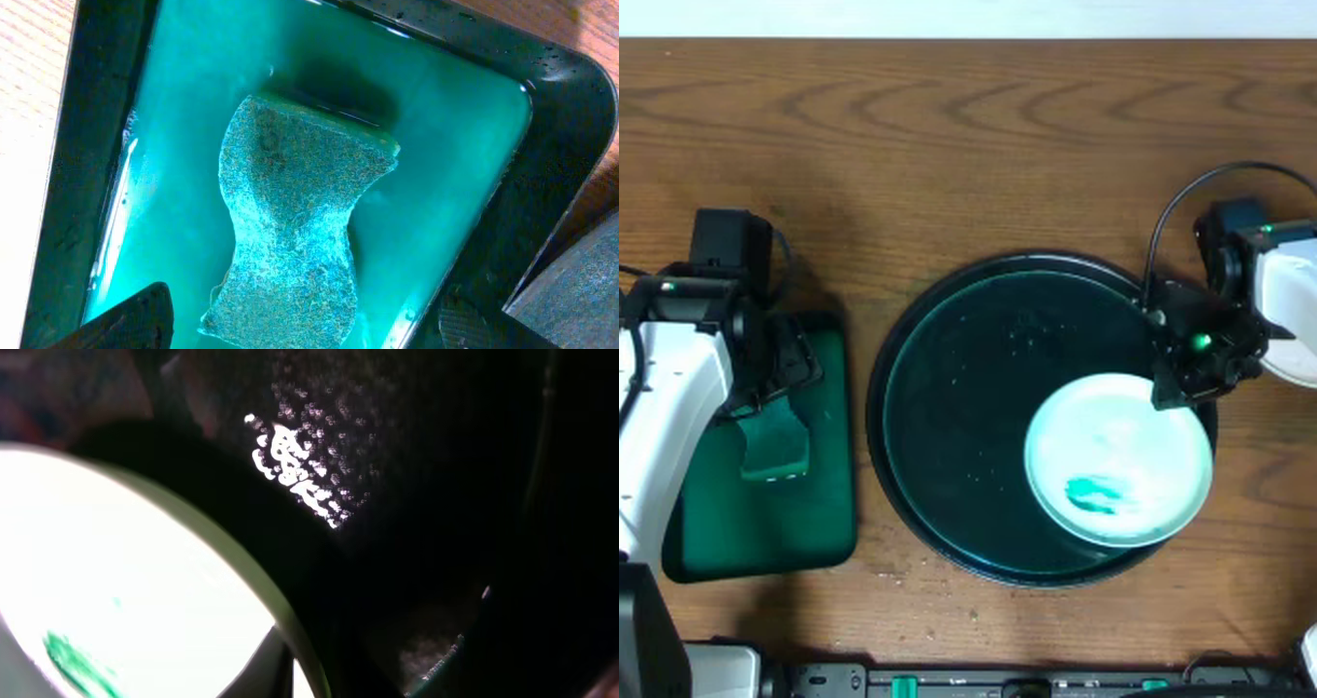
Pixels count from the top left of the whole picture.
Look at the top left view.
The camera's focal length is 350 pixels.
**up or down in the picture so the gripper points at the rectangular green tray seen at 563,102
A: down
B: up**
B: up

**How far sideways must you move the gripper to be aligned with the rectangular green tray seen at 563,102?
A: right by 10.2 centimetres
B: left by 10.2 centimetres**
A: right by 10.2 centimetres

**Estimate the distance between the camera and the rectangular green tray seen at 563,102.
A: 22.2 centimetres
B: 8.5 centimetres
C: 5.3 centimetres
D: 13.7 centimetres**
D: 13.7 centimetres

